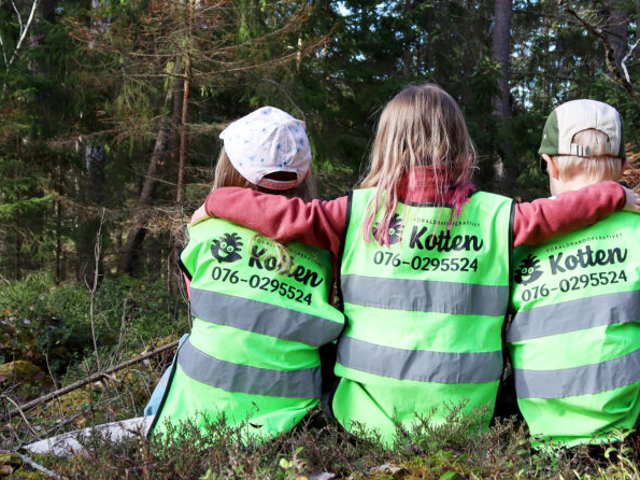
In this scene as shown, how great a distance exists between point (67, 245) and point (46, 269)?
2.10 meters

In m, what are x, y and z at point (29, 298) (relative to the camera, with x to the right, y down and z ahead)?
(-3.49, 0.70, 9.39)

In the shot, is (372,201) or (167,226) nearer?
(372,201)

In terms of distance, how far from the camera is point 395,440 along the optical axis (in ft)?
10.2

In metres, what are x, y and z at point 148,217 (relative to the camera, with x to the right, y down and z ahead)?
(-2.31, -0.31, 10.35)

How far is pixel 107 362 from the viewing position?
663 centimetres

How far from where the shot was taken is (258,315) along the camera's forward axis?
331 cm

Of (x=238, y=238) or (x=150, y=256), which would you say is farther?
(x=150, y=256)

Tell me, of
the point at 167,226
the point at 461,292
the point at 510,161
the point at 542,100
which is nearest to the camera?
the point at 461,292

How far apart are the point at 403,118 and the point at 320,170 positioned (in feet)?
28.2

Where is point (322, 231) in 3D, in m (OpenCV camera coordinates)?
(0.02, -0.04, 3.36)

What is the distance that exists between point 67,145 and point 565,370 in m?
11.0

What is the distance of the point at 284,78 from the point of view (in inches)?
450

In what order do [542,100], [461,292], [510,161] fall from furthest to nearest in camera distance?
1. [542,100]
2. [510,161]
3. [461,292]

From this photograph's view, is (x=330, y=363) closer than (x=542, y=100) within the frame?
Yes

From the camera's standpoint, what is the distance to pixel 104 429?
3.73 metres

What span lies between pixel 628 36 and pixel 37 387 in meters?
18.1

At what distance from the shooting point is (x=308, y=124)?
1183 cm

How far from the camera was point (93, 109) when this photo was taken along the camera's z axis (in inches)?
511

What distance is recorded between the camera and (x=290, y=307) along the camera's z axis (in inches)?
131

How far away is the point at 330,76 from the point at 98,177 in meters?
4.83

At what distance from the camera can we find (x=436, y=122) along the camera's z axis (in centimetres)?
326

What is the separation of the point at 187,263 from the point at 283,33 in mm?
8027
